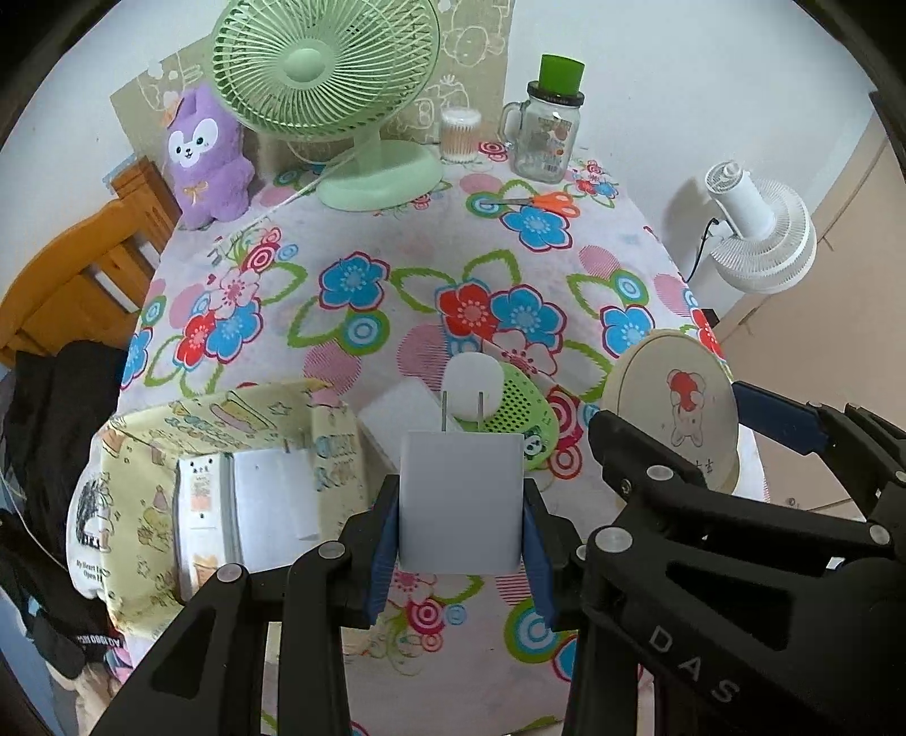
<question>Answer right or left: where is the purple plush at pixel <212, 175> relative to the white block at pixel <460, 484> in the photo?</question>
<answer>left</answer>
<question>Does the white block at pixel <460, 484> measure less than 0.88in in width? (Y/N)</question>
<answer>N</answer>
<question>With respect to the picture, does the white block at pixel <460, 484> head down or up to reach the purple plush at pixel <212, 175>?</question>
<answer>up</answer>
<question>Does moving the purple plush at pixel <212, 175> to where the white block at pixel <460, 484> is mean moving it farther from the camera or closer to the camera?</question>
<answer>closer</answer>
